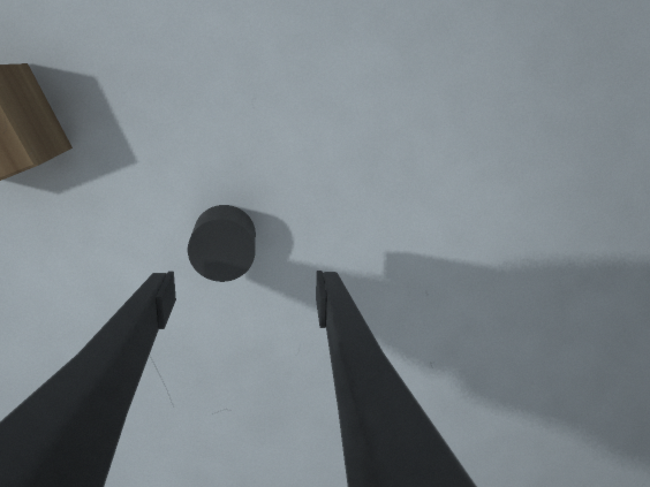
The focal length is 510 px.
depth excess of the spot at x=599, y=352 over the cap at x=223, y=243 - 5.3 centimetres
distance camera to the spot at x=243, y=63 - 15.5 centimetres
the spot at x=545, y=461 z distance from camera - 22.9 centimetres
farther from camera (the spot at x=500, y=260 vs the spot at x=181, y=130) - the spot at x=500, y=260
